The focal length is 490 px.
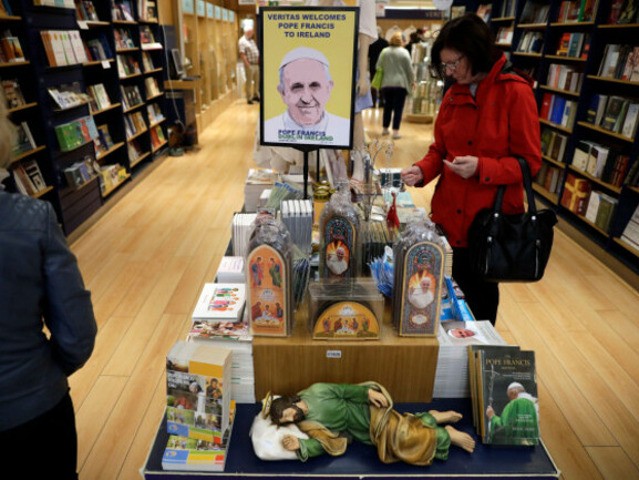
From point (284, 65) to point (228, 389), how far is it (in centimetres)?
137

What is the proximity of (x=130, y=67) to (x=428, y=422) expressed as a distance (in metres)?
6.27

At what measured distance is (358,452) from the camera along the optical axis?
1.36m

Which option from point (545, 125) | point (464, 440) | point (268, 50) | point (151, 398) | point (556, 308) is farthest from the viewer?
point (545, 125)

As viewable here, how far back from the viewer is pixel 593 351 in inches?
115

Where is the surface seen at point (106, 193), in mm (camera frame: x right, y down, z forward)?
(-2316, -507, 5225)

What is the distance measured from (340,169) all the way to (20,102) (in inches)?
106

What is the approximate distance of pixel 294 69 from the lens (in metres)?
2.07

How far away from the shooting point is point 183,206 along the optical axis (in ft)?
17.4

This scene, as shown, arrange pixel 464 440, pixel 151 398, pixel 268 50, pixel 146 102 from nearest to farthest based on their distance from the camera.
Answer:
pixel 464 440 → pixel 268 50 → pixel 151 398 → pixel 146 102

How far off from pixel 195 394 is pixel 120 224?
3.88 metres

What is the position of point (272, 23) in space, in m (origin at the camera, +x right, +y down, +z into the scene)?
(-0.19, -0.90, 2.01)

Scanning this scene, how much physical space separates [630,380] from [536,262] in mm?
1214

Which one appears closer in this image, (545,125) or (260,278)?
(260,278)

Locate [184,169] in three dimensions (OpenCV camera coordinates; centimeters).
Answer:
(-191, -100, 682)

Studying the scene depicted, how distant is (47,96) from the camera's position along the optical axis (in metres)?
3.96

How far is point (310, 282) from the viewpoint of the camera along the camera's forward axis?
1.53 m

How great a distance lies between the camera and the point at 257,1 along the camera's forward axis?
5.49 meters

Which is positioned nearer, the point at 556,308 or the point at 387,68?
the point at 556,308

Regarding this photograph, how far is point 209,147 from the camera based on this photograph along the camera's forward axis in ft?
26.4

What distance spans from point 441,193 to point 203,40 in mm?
9700

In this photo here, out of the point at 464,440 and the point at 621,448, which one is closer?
the point at 464,440

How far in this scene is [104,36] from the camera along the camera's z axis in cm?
544
